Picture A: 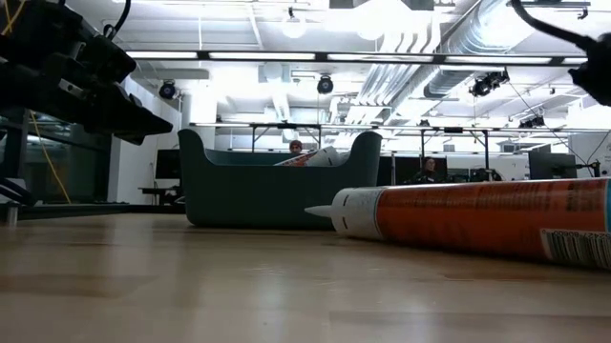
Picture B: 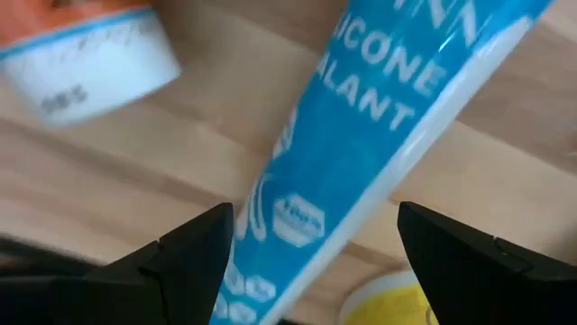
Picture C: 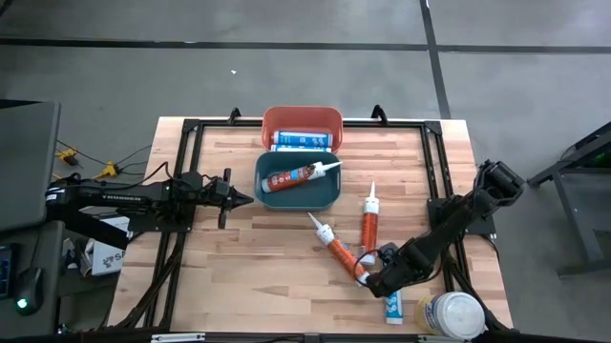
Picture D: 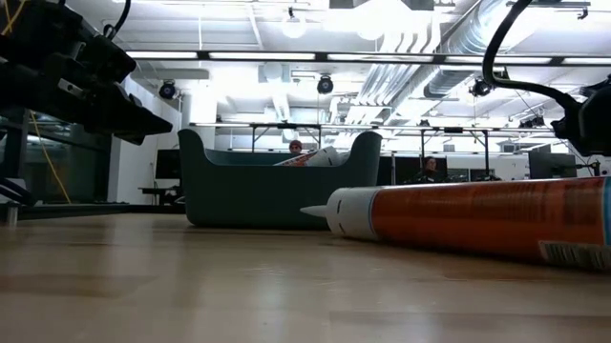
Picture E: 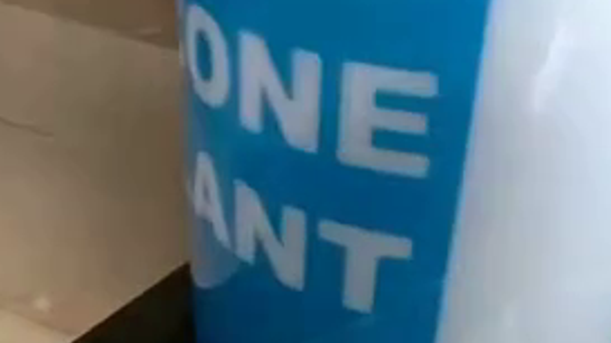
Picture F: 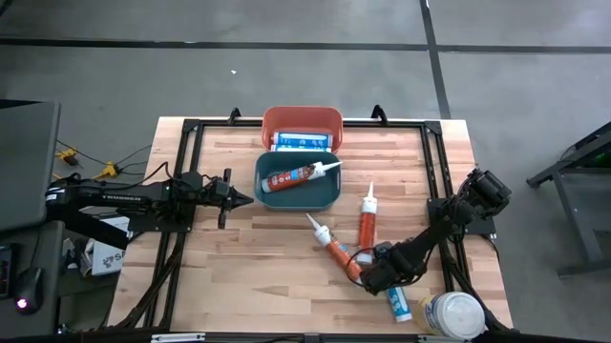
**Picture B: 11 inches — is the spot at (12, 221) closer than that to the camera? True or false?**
True

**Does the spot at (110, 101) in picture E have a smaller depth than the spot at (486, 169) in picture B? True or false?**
True

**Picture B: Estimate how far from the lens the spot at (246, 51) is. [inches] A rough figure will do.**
5

